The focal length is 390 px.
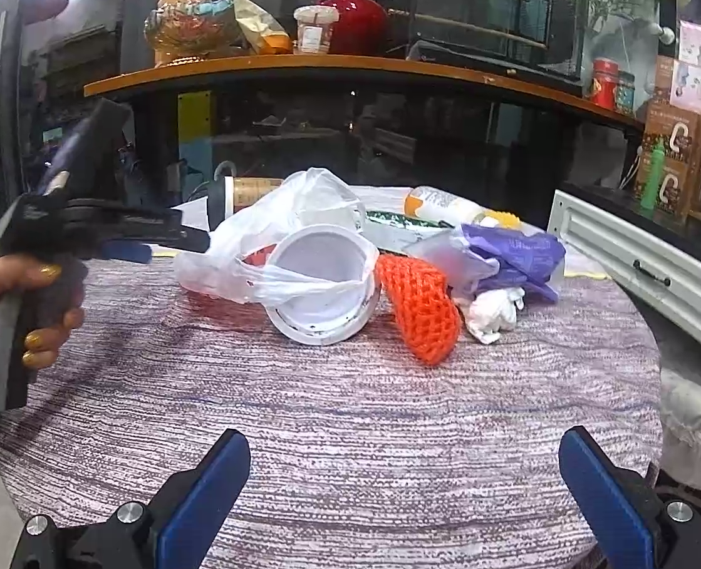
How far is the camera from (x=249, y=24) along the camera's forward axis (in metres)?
0.70

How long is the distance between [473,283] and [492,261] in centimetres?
2.7

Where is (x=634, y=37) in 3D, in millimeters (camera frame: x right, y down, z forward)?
(963, -943, 889)

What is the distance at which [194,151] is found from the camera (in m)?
1.41

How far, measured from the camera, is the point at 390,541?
0.15 metres

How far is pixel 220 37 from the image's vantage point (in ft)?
2.42

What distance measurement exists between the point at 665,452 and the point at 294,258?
0.86 metres

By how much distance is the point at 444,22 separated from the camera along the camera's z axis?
2.832 feet

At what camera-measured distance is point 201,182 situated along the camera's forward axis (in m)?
1.21

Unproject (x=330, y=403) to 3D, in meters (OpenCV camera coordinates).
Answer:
(-0.014, 0.077, 0.244)

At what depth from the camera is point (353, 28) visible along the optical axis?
0.90m

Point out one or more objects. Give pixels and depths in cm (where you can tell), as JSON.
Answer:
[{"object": "red vase", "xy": [353, 4], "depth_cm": 89.4}, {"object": "white tub", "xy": [319, 317], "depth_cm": 29.4}, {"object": "wooden counter", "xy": [339, 64], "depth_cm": 72.6}, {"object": "orange foam net", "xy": [421, 311]}, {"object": "small bottle", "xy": [440, 206], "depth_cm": 49.9}, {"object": "purple bag", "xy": [516, 255], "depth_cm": 30.4}]

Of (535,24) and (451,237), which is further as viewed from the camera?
(535,24)

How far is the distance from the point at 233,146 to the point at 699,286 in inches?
69.46

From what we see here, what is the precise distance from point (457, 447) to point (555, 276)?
0.24 meters

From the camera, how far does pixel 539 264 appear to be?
0.32 metres

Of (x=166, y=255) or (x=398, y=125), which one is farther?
(x=398, y=125)

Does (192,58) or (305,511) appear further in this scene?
(192,58)
